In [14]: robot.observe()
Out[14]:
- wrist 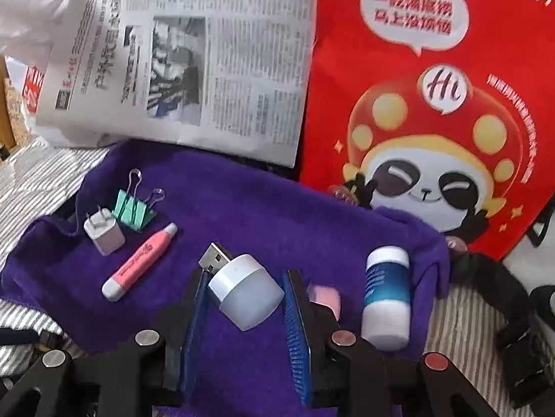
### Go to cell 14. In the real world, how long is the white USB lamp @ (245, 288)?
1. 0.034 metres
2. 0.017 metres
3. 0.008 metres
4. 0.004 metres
1. 0.034 metres

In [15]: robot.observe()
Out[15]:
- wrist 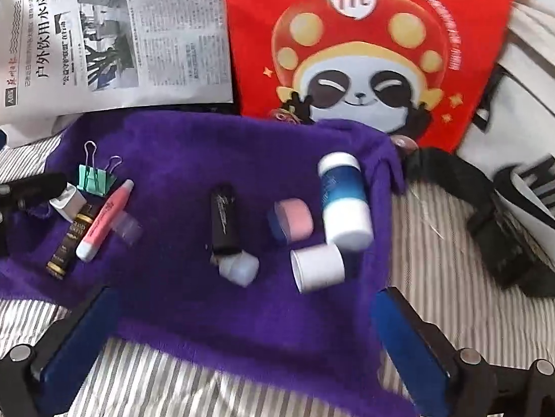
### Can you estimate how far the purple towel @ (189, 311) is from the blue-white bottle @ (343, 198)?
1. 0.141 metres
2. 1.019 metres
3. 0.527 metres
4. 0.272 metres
1. 0.141 metres

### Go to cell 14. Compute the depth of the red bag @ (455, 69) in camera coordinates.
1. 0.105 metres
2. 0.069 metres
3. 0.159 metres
3. 0.159 metres

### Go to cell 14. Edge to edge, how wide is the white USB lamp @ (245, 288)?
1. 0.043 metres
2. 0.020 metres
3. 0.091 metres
2. 0.020 metres

